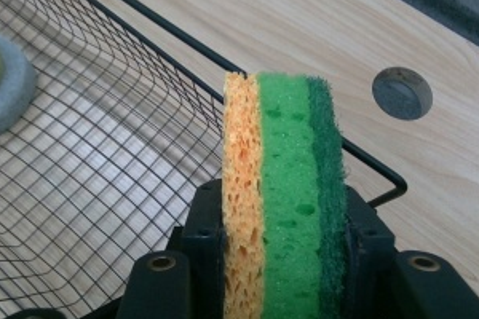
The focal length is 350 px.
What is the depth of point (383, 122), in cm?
26.7
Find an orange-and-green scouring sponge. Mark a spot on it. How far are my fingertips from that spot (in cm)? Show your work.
Where the fingertips would meet: at (271, 204), depth: about 11.2 cm
Orange-and-green scouring sponge: at (283, 161), depth: about 7.9 cm
Forward = object depth - fingertip depth = 7.9 - 11.2 = -3.3 cm
Right of the fingertips: about 0.0 cm
Down from the fingertips: about -1.2 cm
Straight-line distance = sqrt(forward^2 + right^2 + down^2) = sqrt((-3.3)^2 + 0.0^2 + (-1.2)^2) = 3.5 cm
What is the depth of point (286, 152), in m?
0.080
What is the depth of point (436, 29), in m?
0.298
